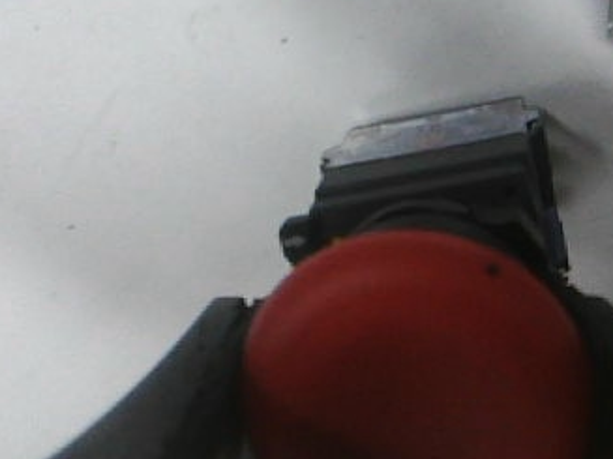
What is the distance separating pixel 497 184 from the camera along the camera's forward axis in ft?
0.424

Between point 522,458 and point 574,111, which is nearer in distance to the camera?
point 522,458

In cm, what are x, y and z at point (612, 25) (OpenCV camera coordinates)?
(5.3, -3.5, 15.4)

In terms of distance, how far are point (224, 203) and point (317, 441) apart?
0.263 ft

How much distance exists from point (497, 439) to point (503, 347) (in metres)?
0.010

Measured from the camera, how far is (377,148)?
0.146 meters

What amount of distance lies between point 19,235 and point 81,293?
0.016 meters

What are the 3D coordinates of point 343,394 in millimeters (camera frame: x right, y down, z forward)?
(4, 18, 103)

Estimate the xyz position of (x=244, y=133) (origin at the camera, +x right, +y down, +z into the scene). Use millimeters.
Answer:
(-11, -18, 172)

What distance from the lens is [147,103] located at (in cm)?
17.2

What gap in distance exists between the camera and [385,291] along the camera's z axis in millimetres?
100

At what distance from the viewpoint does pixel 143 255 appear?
0.602 ft

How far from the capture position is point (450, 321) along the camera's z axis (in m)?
0.099

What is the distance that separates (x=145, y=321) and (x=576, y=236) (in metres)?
0.086

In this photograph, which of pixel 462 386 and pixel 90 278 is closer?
pixel 462 386

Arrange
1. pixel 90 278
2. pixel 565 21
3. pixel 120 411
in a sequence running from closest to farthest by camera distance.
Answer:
1. pixel 120 411
2. pixel 565 21
3. pixel 90 278

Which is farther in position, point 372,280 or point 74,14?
point 74,14

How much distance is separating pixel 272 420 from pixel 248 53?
81 mm

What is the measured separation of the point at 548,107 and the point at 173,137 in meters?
0.070

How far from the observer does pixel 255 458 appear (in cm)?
10.9

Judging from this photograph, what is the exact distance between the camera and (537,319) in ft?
0.331

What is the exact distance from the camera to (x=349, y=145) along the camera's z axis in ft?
0.514

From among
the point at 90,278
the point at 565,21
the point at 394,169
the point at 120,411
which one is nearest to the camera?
the point at 120,411
